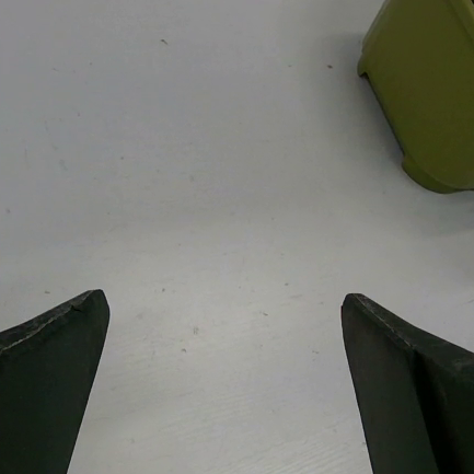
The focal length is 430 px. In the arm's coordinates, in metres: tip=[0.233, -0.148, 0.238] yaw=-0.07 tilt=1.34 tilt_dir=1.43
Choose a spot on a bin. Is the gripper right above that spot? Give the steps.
Bin: at (454, 108)
Where the gripper would land: (154, 388)
Offset right in the image ≈ 0.252 m
Offset up in the image ≈ 0.253 m
Image right, in the arm's axes = (cos(yaw), sin(yaw)) = (cos(-0.07), sin(-0.07)) = (0.998, -0.070)
Image up, in the arm's axes = (-sin(yaw), cos(yaw)) = (0.070, 0.998)
Move = offset right × image right + offset up × image up = 0.252 × (0.998, -0.070) + 0.253 × (0.070, 0.998) = (0.269, 0.235) m
New position = tip + move = (0.233, -0.148) + (0.269, 0.235) = (0.502, 0.087) m
Length of the move = √(0.269² + 0.235²) = 0.357 m
Lined up (within 0.02 m)? 0.357 ≥ 0.02, so no
